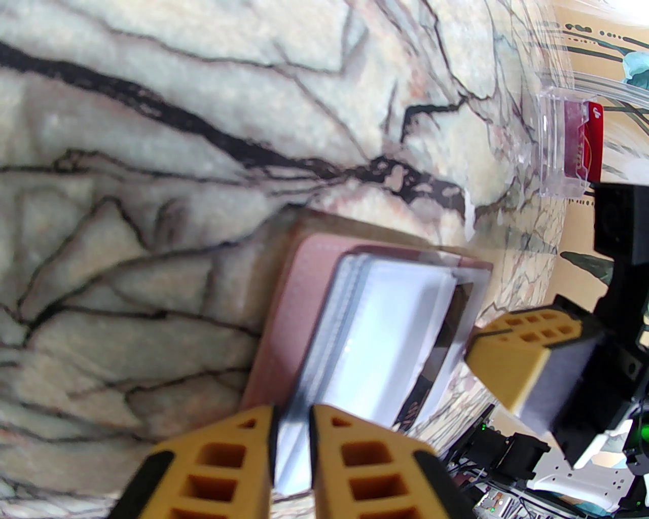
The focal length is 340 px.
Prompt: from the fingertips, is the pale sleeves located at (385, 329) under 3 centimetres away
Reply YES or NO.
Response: NO

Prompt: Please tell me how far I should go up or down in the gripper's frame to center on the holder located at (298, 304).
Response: 3.3 centimetres up

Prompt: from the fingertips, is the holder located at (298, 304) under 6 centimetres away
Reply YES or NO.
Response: YES

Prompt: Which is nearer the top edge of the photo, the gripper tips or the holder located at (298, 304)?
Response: the holder located at (298, 304)

